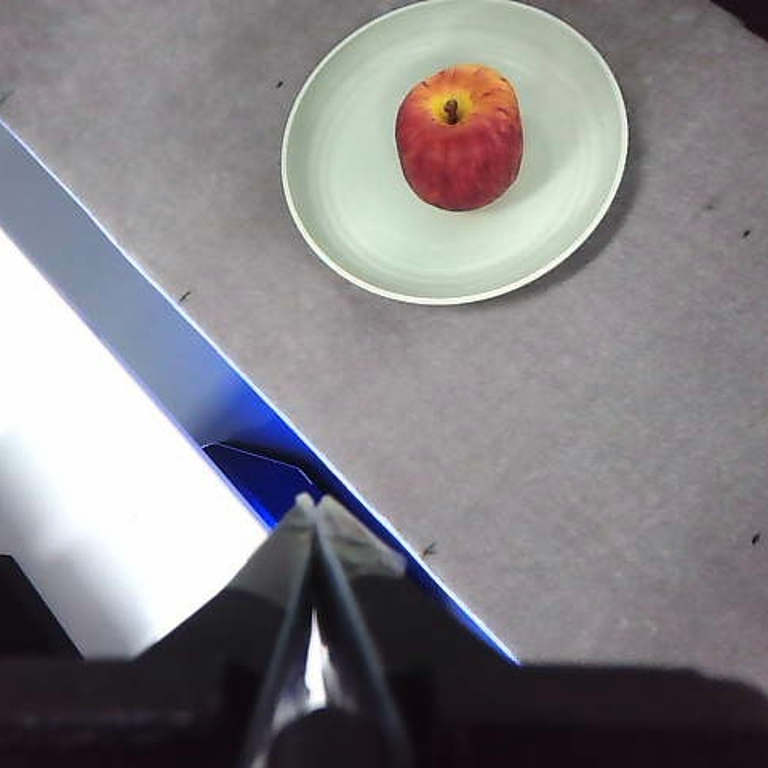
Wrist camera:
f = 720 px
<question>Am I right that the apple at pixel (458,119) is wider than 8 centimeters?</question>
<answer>no</answer>
